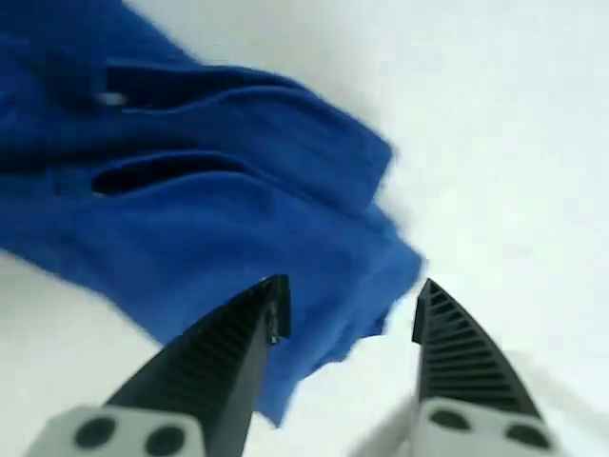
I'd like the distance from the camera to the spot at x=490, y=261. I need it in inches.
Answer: 7.4
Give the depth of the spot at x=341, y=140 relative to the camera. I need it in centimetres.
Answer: 16.5
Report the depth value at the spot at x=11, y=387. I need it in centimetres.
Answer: 17.4
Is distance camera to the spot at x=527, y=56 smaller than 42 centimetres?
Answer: yes
